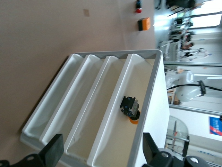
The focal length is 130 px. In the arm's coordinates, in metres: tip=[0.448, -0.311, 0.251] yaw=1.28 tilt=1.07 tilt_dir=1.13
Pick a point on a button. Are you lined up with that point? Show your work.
Button: at (130, 109)
Where the gripper would land if lowered vertically: (3, 103)
Gap right in the picture: about 0.129 m
Gap up in the picture: about -0.016 m
Picture right, in the arm's axes = (cos(yaw), sin(yaw)) = (cos(1.28), sin(1.28)) = (0.287, 0.958)
Picture up, in the arm's axes = (-sin(yaw), cos(yaw)) = (-0.958, 0.287)
Move = gap right * picture right + gap up * picture up = 0.129 * (0.287, 0.958) + (-0.016) * (-0.958, 0.287) = (0.052, 0.119) m
Goal = tip + move = (0.448, -0.311) + (0.052, 0.119) = (0.500, -0.192) m
Length of the move = sqrt(0.052^2 + 0.119^2) = 0.130 m
Lined up (within 0.02 m)? 0.130 >= 0.02, so no
